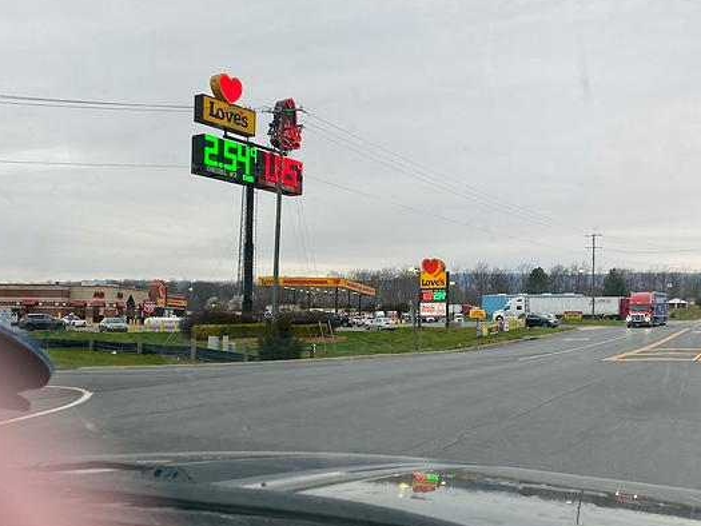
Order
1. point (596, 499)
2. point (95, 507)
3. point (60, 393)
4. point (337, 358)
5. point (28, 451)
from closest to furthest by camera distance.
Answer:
1. point (95, 507)
2. point (596, 499)
3. point (28, 451)
4. point (60, 393)
5. point (337, 358)

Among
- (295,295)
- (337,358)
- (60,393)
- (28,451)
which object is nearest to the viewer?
(28,451)

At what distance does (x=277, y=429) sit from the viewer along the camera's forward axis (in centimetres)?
1039

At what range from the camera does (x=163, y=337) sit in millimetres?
39790

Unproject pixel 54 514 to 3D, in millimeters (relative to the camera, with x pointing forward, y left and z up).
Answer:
(2064, 796, -677)

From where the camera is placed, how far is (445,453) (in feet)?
28.7

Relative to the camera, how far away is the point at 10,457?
248cm

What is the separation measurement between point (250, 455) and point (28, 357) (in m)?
2.01

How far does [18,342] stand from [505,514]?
153 centimetres

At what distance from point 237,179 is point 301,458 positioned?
43.2 meters

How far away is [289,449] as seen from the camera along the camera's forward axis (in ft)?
29.1

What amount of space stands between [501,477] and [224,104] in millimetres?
44022

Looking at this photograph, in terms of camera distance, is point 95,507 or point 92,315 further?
point 92,315

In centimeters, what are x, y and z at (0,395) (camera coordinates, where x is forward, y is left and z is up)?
(188, 85, -32)

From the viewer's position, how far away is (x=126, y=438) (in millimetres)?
9482

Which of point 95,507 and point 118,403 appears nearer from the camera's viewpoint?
point 95,507

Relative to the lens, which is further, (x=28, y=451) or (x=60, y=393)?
(x=60, y=393)

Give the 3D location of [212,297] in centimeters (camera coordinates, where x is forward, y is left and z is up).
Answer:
(4464, 790, -198)

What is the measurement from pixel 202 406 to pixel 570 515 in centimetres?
1096

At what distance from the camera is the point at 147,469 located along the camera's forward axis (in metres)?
3.06

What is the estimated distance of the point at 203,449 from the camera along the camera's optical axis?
863 centimetres

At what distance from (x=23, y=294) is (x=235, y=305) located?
58412mm

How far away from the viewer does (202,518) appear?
2.17 meters
